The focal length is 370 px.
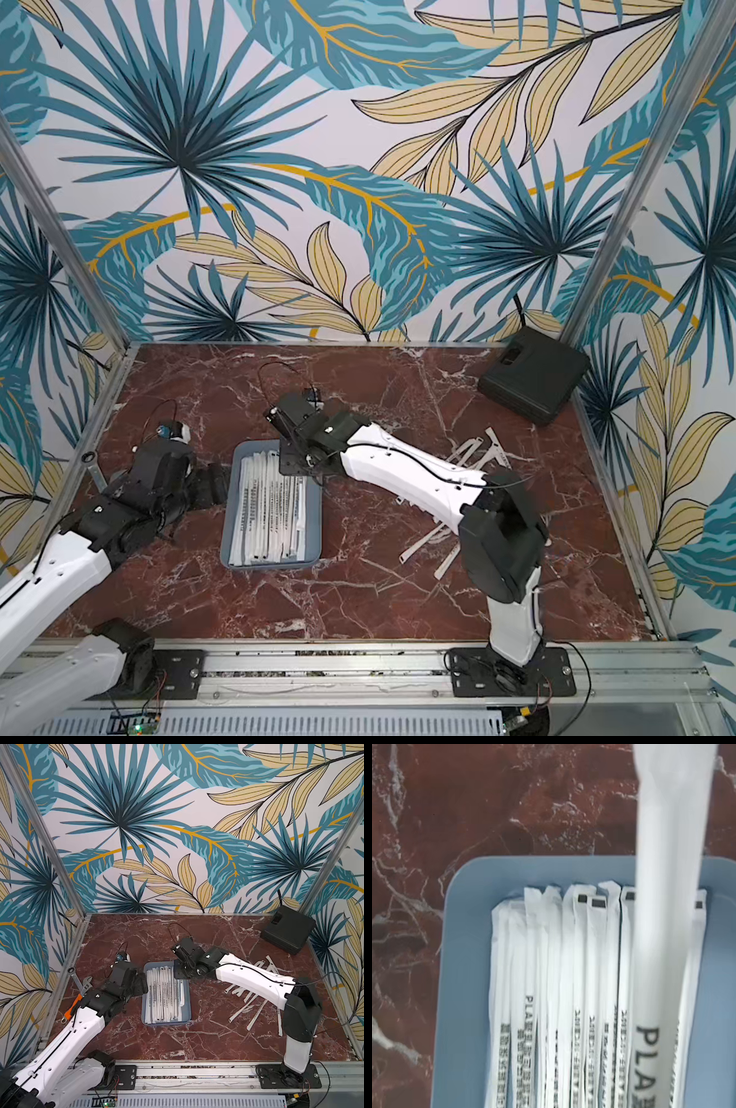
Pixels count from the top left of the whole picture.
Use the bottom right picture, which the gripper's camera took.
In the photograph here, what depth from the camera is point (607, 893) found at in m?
0.236

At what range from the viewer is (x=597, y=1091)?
0.737ft

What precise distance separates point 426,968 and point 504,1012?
0.081m

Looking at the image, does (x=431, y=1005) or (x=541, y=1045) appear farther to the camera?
(x=431, y=1005)

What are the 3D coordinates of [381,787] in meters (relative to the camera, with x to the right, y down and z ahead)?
(-0.132, -0.100, 0.349)

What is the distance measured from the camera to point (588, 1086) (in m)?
0.225

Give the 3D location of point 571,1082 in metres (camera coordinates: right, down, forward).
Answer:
(0.011, 0.093, 0.230)

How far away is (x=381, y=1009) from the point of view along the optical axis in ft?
1.054

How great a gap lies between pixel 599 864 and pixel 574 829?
53 millimetres

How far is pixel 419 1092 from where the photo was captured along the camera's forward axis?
295mm

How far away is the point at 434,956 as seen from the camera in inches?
11.94

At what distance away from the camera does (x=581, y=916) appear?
24.2 cm

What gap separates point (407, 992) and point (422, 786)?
148 millimetres

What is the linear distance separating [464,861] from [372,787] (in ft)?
0.363

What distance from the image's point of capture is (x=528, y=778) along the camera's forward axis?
0.285 meters

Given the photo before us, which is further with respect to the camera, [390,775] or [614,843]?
[390,775]

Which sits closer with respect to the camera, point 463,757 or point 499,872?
point 499,872
